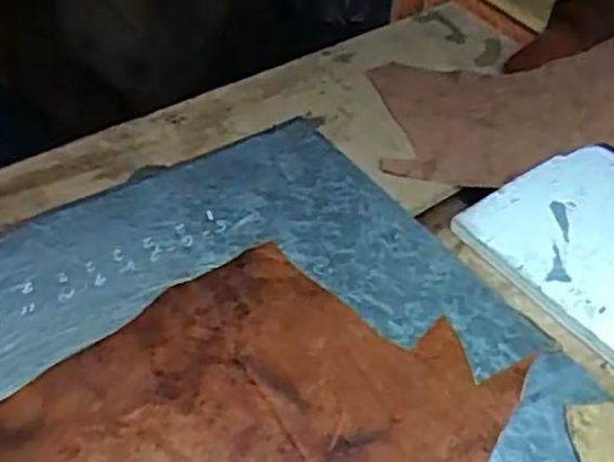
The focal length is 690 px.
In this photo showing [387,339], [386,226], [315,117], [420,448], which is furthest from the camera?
[315,117]

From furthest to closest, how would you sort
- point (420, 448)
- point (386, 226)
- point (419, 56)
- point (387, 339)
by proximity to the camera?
point (419, 56), point (386, 226), point (387, 339), point (420, 448)

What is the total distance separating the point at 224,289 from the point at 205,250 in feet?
0.18

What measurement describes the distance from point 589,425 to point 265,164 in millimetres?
406

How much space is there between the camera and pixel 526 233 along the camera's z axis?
700 mm

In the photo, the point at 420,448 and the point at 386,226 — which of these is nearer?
the point at 420,448

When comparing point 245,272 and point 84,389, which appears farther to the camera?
point 245,272

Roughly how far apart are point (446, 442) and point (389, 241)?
21.9 centimetres

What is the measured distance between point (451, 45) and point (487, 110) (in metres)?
0.15

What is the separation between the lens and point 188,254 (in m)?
0.65

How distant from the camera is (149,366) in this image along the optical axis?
567mm

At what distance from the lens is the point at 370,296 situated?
2.091 feet

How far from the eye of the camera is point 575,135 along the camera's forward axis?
2.568 feet

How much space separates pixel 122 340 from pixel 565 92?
1.894ft

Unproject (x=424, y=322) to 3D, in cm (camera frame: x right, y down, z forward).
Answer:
(10.7, 8.4, 62.5)

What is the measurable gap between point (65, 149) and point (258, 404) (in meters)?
0.36

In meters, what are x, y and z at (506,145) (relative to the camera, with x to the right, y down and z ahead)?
(0.229, -0.097, 0.793)

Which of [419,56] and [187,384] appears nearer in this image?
[187,384]

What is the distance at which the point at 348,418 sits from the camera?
1.786 feet

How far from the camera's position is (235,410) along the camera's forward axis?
54.2 centimetres

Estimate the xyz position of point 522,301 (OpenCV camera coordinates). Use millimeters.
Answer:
(211, 70, 670)

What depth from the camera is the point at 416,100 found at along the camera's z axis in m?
0.84

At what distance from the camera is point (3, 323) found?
22.95 inches
